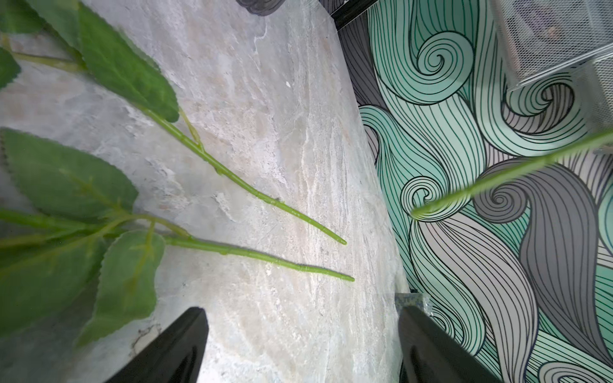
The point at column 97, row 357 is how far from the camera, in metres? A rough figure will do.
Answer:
About 0.10 m.
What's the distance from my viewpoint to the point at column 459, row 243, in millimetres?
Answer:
About 532 mm.
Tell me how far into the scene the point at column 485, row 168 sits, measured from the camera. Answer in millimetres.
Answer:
About 483 mm.
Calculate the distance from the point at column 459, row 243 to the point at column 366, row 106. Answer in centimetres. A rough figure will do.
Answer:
About 41 cm.
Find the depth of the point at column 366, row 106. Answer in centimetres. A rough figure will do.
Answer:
About 60 cm.
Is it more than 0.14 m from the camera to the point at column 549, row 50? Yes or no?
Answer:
Yes.
